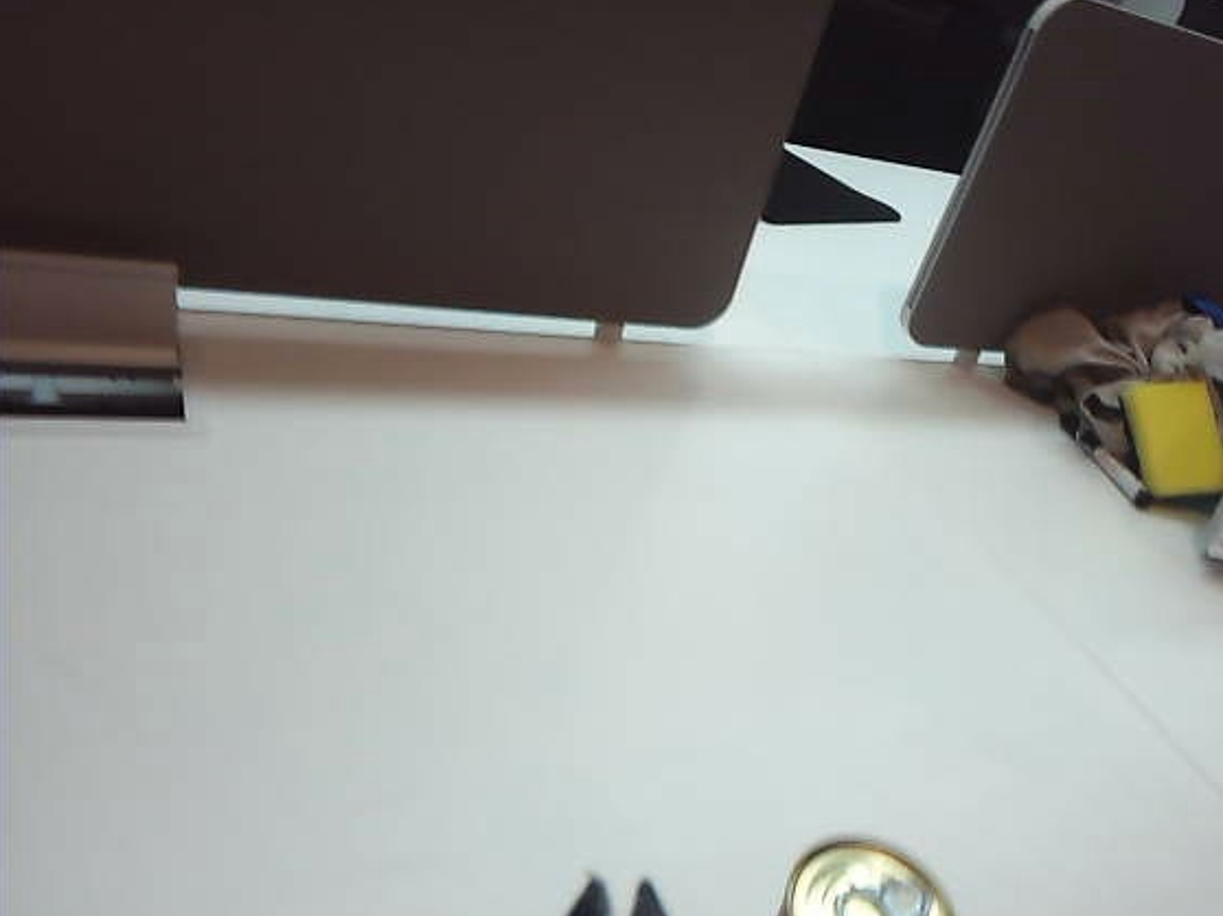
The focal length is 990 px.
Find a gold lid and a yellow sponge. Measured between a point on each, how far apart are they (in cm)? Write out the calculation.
Gold lid: at (869, 914), depth ≈ 30.3 cm
Yellow sponge: at (1171, 419), depth ≈ 86.4 cm
Offset across the image ≈ 40.5 cm
Depth offset = 86.4 - 30.3 = 56.1 cm
Total distance = √(offset across the image² + depth offset²) = √(40.5² + 56.1²) = 69.2 cm
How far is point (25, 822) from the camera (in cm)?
36.7
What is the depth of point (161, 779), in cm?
39.7
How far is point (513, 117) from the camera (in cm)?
66.2
